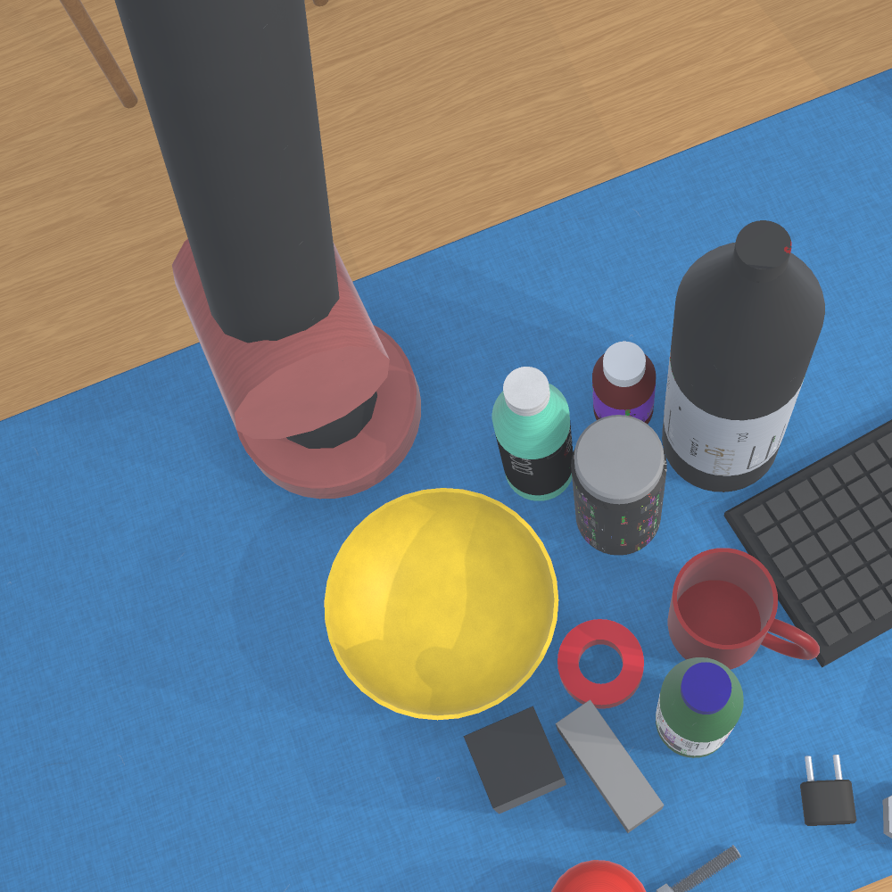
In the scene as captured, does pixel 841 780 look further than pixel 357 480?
No

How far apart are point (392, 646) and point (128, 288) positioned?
53.82 inches

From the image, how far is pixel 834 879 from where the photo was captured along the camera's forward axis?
2.950 ft

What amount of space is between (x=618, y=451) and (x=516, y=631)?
0.177 meters

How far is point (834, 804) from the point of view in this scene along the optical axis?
89.4cm

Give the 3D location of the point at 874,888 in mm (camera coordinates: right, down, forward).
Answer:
(568, 586, 1755)

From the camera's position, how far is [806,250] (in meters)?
1.055

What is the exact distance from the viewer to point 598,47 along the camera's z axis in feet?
7.344

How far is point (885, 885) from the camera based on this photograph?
1.755m

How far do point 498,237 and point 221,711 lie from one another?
1.435ft

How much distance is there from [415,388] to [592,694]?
267 mm

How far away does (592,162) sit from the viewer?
216.7 centimetres

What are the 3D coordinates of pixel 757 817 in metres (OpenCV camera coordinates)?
(0.216, 0.257, 0.918)

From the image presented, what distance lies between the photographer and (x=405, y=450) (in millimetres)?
1025

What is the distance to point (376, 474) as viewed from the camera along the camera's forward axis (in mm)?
1011

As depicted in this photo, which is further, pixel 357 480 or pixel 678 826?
pixel 357 480

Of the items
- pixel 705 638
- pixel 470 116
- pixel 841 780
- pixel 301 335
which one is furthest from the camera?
pixel 470 116
